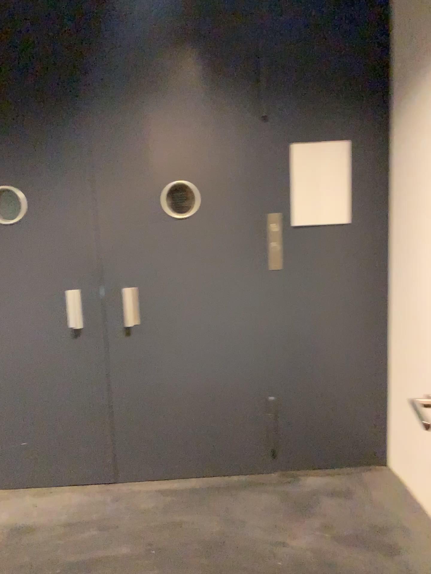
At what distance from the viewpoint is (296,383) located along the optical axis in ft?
8.24

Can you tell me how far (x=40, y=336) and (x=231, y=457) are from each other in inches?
46.6

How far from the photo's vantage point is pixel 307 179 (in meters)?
2.33

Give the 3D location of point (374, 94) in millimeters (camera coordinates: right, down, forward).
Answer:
(746, -900, 2250)

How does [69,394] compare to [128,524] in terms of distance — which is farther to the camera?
[69,394]

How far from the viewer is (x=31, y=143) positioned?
2252 millimetres

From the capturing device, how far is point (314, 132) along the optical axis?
228 cm

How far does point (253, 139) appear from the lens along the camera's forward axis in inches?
89.2

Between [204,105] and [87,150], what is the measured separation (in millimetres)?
591

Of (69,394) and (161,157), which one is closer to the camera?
(161,157)

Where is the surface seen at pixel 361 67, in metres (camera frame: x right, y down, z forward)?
(0.68, -1.02, 2.23)

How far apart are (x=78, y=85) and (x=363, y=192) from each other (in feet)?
4.74

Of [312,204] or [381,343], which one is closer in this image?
[312,204]

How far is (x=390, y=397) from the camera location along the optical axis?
2.51m

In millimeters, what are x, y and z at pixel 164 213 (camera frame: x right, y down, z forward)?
(-257, -354, 2336)

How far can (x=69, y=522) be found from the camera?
7.41 ft

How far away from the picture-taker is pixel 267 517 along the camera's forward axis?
7.18 feet

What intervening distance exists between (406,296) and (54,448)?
1940mm

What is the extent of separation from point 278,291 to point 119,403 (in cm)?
101

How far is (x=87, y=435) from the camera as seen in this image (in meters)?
2.50

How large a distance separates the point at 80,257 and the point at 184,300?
21.6 inches
